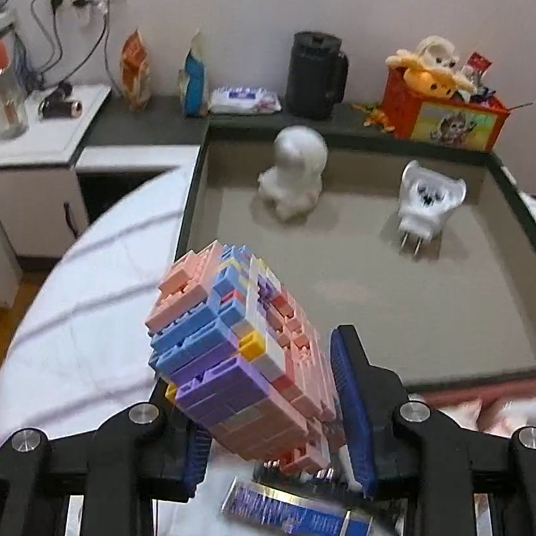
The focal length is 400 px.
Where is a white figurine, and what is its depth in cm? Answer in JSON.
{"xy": [295, 171], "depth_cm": 31.5}
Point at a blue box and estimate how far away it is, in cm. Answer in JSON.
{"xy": [297, 512], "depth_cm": 17.4}
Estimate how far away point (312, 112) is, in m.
1.08
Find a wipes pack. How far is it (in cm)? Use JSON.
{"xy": [245, 100], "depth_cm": 108.6}
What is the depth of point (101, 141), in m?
0.95
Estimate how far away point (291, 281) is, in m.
0.29
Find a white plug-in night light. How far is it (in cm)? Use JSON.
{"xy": [427, 204], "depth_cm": 31.9}
